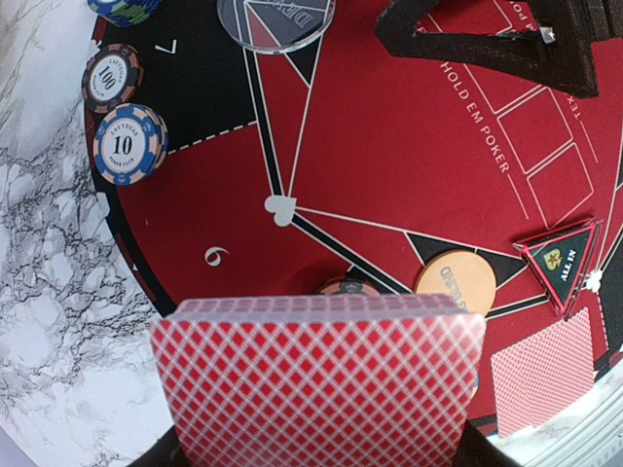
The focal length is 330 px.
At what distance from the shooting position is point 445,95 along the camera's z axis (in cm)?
14.8

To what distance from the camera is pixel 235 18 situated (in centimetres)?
13.5

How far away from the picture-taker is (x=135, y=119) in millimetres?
137

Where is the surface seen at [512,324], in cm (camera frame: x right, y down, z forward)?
(11.9, 5.1, 17.2)

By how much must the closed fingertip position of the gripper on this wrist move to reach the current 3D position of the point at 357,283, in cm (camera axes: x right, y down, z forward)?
(1.8, -3.2, 6.2)

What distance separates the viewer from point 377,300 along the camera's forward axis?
0.063 metres

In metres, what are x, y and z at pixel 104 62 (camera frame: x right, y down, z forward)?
(-0.117, -0.097, 0.136)

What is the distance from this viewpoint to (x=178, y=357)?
0.055 metres

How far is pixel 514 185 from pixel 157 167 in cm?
19.1

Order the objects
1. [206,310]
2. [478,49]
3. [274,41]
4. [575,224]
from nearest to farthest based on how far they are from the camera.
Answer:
[206,310] → [478,49] → [274,41] → [575,224]

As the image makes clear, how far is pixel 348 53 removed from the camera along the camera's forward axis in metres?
0.145

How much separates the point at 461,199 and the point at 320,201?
0.073m

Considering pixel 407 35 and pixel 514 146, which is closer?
pixel 407 35

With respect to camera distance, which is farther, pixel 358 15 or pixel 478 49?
pixel 358 15

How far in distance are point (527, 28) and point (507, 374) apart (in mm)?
215

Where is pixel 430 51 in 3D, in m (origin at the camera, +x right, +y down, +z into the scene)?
(0.041, -0.069, 0.101)

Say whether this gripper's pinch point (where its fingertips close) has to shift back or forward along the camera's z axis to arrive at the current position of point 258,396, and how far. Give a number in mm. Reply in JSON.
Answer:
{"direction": "back", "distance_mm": 37}

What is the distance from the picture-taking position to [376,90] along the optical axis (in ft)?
0.489

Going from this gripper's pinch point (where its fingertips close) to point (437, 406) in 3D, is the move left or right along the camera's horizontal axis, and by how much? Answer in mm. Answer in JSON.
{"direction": "right", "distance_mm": 23}

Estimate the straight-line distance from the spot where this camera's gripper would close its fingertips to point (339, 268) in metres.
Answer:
0.084

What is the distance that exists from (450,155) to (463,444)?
135mm

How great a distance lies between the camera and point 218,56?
0.146 metres

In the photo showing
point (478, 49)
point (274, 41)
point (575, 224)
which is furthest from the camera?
point (575, 224)

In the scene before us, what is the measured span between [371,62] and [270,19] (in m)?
0.055

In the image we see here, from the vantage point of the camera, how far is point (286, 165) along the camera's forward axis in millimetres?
158

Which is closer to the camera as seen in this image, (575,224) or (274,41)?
(274,41)

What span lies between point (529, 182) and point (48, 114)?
298 mm
